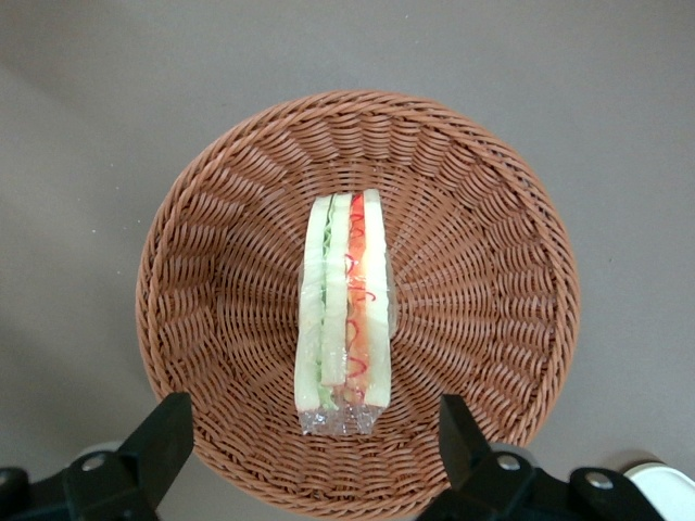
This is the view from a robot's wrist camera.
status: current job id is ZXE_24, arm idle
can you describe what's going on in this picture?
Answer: a sandwich in clear plastic wrap is lying in a round brown wicker basket on a plain grey surface. two black gripper fingers poke in from the bottom corners, and part of a white round object shows at the lower right.
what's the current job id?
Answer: ZXE_24
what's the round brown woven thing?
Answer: a wicker basket
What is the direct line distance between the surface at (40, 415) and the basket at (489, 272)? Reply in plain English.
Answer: Measured in 3D, the distance from the surface at (40, 415) to the basket at (489, 272) is 375 mm.
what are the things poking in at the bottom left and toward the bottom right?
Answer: black gripper fingers
